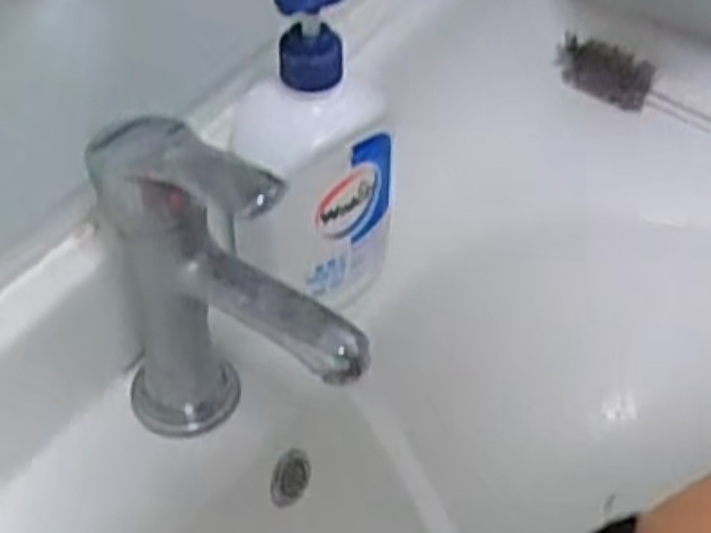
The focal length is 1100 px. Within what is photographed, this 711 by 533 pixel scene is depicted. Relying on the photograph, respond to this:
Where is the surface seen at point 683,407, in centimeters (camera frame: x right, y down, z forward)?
(20.2, 8.7, 68.0)

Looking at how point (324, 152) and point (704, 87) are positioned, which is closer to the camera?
point (324, 152)

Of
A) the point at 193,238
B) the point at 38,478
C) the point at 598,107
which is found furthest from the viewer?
the point at 598,107

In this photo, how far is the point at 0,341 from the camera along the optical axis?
0.518 m

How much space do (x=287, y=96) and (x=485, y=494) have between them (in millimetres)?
270

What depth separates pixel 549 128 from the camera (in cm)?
73.2

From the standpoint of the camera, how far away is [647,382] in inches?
26.79

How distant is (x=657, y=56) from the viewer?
0.747 meters

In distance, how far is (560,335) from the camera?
26.93 inches

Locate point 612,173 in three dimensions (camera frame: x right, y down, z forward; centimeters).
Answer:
(16.6, -6.0, 71.3)

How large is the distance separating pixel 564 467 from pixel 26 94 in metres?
0.560

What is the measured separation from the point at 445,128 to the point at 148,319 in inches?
10.28

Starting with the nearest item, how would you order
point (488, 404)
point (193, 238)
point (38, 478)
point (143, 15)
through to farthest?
point (193, 238) < point (38, 478) < point (488, 404) < point (143, 15)

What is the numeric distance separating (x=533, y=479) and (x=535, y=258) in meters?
0.136

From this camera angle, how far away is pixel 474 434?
66.3 cm

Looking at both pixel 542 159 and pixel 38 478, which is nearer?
pixel 38 478

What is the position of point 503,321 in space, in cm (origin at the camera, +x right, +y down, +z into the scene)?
(9.1, 3.4, 67.7)

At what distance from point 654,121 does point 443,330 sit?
21.1cm

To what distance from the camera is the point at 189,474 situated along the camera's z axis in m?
0.570

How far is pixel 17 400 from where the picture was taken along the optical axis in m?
0.526

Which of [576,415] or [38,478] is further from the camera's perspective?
[576,415]

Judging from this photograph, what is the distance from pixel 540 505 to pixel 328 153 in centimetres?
26.3

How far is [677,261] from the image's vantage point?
27.01 inches
